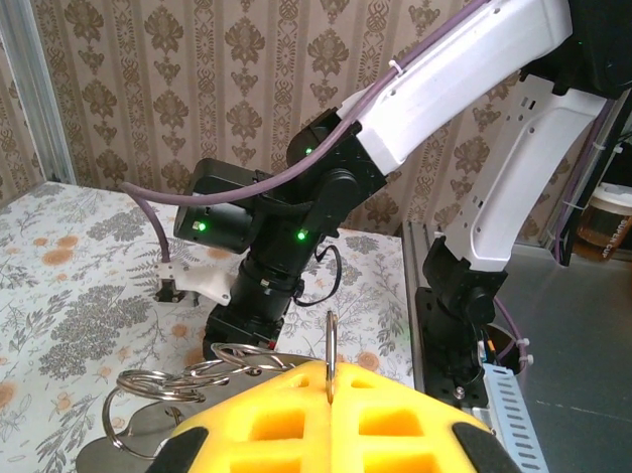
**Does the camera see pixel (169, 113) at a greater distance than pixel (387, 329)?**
Yes.

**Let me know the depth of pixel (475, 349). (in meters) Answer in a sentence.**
The estimated depth of pixel (475, 349) from the camera is 0.497 metres.

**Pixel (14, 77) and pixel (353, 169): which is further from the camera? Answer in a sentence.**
Looking at pixel (14, 77) and pixel (353, 169), the one further back is pixel (14, 77).

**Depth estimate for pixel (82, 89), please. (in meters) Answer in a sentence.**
Pixel (82, 89) is at a depth of 0.744 metres.

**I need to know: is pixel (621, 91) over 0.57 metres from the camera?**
No.

